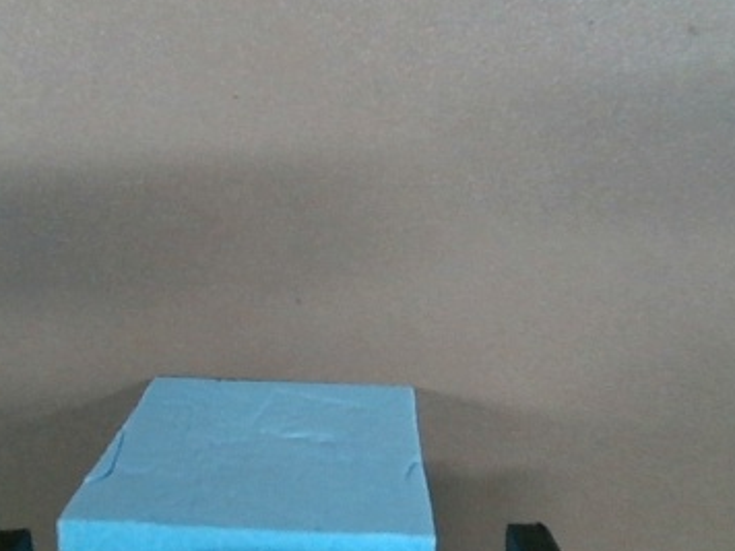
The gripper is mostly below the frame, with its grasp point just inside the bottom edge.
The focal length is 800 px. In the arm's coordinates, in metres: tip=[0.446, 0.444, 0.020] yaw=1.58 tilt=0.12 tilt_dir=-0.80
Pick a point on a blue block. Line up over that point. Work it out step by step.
Blue block: at (248, 533)
Spot straight below the gripper: (272, 543)
Gap right in the picture ≈ 0.002 m
Gap up in the picture ≈ 0.024 m
Picture right, in the arm's axes = (cos(yaw), sin(yaw)) = (cos(1.58), sin(1.58)) = (-0.009, 1.000)
Picture up, in the arm's axes = (-sin(yaw), cos(yaw)) = (-1.000, -0.009)
Move = gap right * picture right + gap up * picture up = 0.002 * (-0.009, 1.000) + 0.024 * (-1.000, -0.009) = (-0.024, 0.002) m
Target = tip + move = (0.446, 0.444) + (-0.024, 0.002) = (0.422, 0.446) m
Distance to move = sqrt((-0.024)^2 + 0.002^2) = 0.024 m
Lined up already (within 0.02 m)? 0.024 >= 0.02, so no
